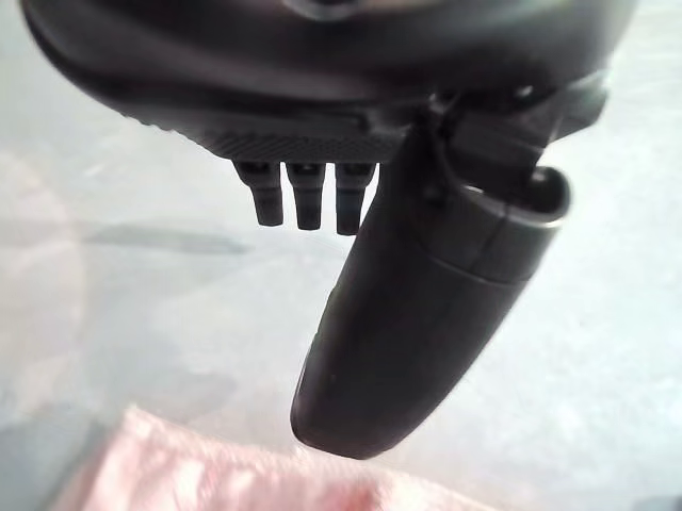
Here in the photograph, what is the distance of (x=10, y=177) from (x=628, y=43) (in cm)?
60.1

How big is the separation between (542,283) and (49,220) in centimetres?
36.8

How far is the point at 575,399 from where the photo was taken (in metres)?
0.186

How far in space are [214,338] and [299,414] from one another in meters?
0.137

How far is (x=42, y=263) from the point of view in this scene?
0.236 meters

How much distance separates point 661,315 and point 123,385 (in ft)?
1.122

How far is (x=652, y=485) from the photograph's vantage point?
16.7 cm

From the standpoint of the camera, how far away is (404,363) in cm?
6.2

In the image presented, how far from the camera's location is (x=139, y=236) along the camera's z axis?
24.2 cm

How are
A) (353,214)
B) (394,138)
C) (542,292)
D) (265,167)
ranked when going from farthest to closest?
(542,292), (353,214), (265,167), (394,138)

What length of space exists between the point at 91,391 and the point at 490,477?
0.237 meters

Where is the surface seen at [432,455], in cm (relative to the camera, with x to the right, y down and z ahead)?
(5.0, 10.3, 17.7)

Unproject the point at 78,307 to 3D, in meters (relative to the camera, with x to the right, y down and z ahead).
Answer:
(-0.180, 0.027, 0.220)

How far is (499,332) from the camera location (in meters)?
0.204

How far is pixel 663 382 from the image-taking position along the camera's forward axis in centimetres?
18.8

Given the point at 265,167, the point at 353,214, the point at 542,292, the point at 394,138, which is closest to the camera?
the point at 394,138

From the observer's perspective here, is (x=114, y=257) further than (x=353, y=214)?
Yes

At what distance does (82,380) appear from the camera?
0.200 meters

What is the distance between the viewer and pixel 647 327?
0.203m

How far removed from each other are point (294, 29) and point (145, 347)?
8.70 inches

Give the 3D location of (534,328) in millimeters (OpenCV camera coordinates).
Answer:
(122, 39, 205)

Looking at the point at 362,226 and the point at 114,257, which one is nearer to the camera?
the point at 362,226

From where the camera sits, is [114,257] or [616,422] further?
[114,257]
